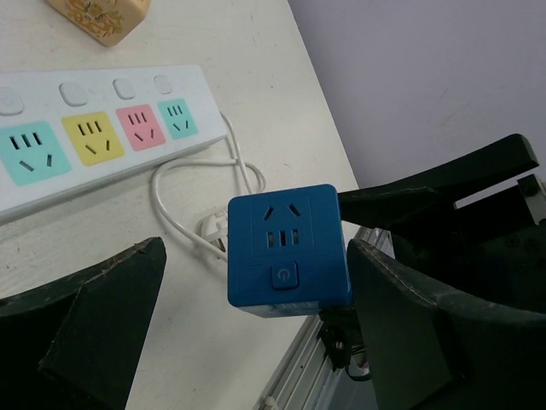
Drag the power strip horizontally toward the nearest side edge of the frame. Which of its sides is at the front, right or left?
left
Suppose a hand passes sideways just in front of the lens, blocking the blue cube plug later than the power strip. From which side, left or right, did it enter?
left
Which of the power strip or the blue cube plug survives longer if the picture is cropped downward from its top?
the blue cube plug
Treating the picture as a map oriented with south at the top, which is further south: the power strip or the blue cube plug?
the power strip
